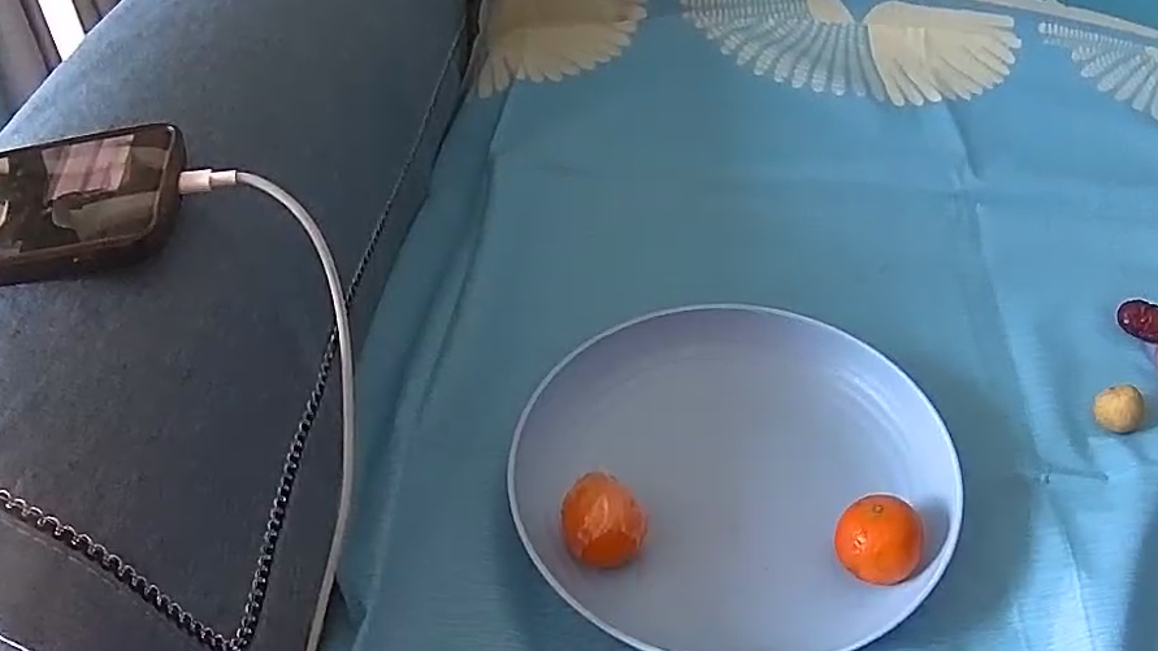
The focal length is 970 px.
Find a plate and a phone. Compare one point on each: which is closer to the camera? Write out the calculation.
Plate: at (737, 348), depth ≈ 48.3 cm
Phone: at (7, 215), depth ≈ 31.6 cm
Depths: 31.6 < 48.3
Answer: phone
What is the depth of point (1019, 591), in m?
0.404
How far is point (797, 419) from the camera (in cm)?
46.0
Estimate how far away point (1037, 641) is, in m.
0.389
